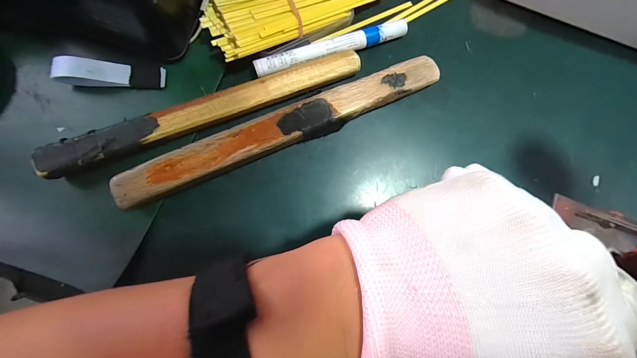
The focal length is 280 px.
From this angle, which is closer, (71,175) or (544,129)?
(71,175)

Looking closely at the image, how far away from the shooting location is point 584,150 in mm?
257

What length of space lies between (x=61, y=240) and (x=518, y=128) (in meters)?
0.401

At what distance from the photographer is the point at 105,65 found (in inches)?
8.99

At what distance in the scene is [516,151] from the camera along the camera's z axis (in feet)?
0.834

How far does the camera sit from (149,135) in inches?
8.42

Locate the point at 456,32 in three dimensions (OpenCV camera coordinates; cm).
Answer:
(13.5, -14.4, 27.3)

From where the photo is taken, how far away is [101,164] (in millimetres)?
218

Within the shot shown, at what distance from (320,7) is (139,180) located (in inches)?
8.07

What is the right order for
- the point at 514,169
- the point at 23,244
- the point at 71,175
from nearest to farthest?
1. the point at 23,244
2. the point at 71,175
3. the point at 514,169

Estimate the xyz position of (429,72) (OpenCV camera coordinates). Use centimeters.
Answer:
(9.7, -9.3, 24.4)

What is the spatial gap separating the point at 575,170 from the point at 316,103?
0.244 metres

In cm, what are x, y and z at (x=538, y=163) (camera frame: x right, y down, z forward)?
(20.1, -1.4, 25.4)

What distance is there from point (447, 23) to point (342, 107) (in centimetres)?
15.0

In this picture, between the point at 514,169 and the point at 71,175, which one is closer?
the point at 71,175

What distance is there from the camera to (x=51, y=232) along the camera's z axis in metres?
0.218

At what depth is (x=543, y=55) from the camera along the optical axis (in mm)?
272

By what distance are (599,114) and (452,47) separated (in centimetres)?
15.2

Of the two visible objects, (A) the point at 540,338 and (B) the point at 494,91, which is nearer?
(A) the point at 540,338

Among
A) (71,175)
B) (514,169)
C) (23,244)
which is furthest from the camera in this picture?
(514,169)

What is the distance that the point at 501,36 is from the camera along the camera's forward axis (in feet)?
0.901

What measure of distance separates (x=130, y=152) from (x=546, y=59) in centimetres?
38.6

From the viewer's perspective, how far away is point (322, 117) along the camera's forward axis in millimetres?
225
